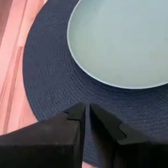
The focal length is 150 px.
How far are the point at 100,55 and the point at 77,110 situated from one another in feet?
0.545

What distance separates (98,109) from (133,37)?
18.4 centimetres

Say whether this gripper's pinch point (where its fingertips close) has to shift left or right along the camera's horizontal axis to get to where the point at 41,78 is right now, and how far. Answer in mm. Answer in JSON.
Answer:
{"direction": "left", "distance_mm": 80}

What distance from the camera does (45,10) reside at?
31.2cm

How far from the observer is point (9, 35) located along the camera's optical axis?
32.1 centimetres

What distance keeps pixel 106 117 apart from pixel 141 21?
21.5cm

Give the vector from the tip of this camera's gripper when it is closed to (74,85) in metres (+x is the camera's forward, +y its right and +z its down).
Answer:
(0.139, -0.018, -0.016)

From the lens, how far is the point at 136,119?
0.212 meters

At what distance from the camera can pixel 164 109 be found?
0.207 metres

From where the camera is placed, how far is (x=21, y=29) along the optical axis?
316 millimetres

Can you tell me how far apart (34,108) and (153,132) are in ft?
0.606

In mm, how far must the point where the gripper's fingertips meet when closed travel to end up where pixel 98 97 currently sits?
125

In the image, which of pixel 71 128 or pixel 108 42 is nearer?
pixel 71 128

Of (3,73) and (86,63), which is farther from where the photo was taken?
(3,73)

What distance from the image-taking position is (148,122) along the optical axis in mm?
207

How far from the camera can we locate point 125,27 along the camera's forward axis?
248 mm

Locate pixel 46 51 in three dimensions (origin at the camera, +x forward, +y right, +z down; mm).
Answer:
(282, -71, -60)

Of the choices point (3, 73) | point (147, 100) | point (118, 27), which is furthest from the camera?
point (3, 73)

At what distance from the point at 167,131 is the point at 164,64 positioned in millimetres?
90

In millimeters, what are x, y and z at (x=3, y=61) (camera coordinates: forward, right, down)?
(304, -167, -47)

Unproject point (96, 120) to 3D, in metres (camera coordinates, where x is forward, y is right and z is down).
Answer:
(0.083, 0.007, 0.020)

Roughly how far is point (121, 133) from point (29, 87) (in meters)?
0.236

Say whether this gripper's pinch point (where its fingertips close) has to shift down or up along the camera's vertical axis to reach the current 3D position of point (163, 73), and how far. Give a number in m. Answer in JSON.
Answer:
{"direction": "up", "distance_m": 0.033}

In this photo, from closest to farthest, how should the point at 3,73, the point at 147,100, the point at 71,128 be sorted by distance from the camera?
the point at 71,128, the point at 147,100, the point at 3,73

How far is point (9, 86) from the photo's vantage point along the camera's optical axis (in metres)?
0.284

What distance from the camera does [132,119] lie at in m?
0.213

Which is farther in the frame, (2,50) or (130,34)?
(2,50)
